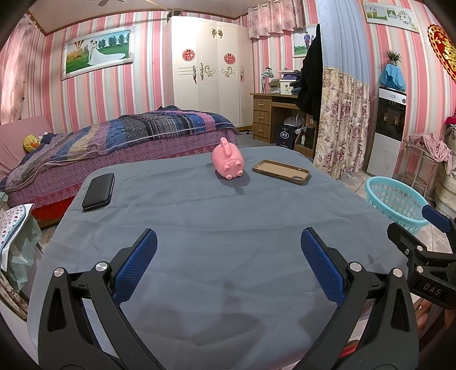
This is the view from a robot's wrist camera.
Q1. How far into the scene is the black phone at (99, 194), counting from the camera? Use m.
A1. About 0.349 metres.

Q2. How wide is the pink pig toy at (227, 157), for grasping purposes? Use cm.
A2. About 7.2 centimetres.

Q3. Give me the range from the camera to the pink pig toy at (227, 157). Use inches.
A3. About 16.2 inches.

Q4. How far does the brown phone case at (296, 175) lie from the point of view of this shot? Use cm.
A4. About 43.8 centimetres.

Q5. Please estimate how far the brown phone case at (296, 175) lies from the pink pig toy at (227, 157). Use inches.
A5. About 7.4 inches.

